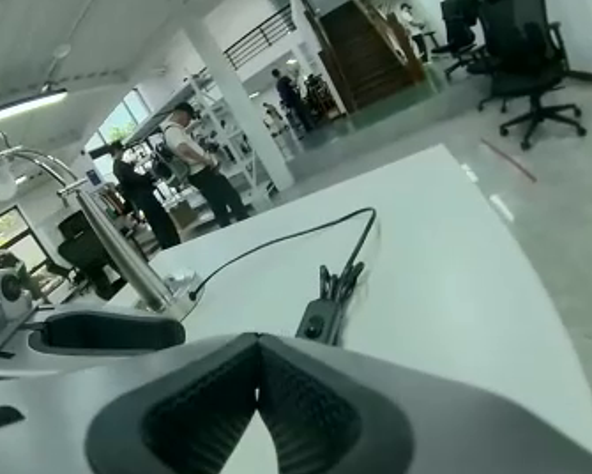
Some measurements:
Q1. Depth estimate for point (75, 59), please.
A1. 210.6 centimeters.

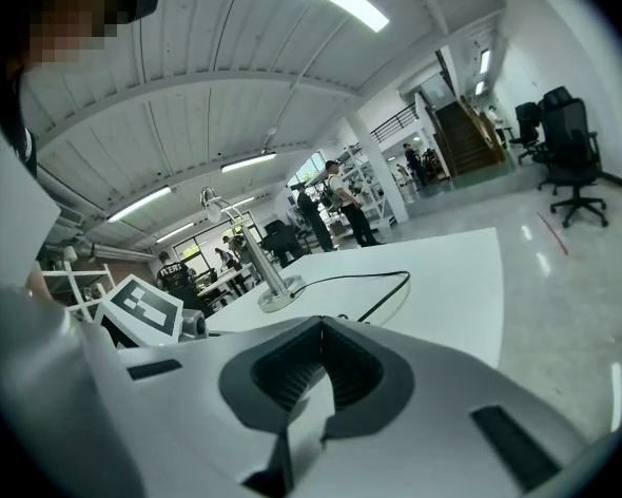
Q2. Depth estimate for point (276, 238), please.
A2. 240.5 centimeters.

